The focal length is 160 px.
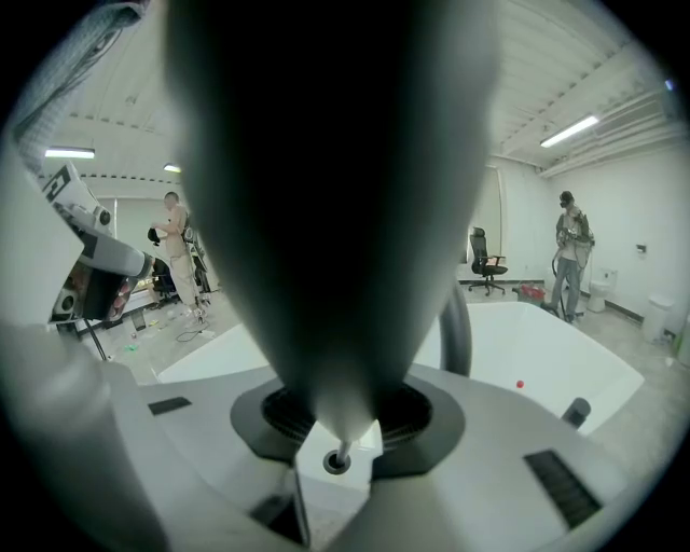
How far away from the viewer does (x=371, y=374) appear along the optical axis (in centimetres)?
5.3

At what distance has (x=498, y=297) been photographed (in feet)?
6.101

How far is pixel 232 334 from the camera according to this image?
1.765 ft

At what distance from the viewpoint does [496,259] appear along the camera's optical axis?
2.091 m

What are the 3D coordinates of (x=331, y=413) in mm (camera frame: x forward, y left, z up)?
(56, 7, -57)

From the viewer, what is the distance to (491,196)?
7.305 feet

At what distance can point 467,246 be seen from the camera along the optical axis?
2.462 m

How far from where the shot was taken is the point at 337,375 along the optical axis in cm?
5.3

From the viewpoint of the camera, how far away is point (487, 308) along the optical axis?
0.627 m

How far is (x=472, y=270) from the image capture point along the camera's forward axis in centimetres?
224.3
